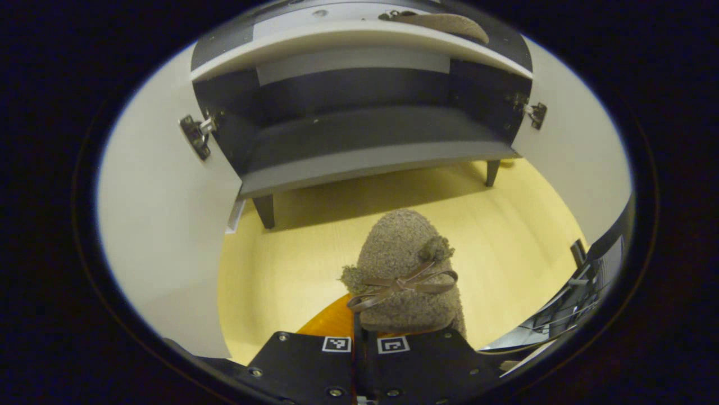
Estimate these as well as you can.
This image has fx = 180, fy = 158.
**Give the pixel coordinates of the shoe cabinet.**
(359, 163)

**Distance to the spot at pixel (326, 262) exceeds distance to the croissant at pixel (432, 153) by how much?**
Not in frame

